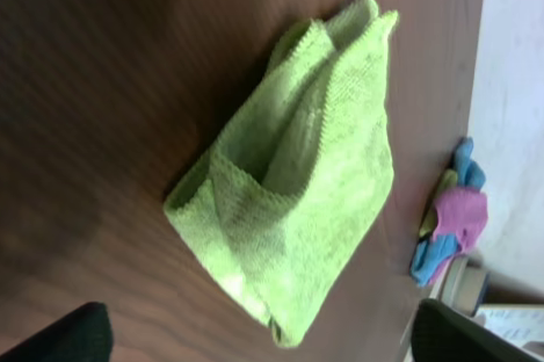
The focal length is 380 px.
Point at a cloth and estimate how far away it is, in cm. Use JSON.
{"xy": [273, 205], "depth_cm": 12.0}
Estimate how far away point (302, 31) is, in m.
0.151
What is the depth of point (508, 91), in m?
0.610
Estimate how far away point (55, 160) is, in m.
0.104
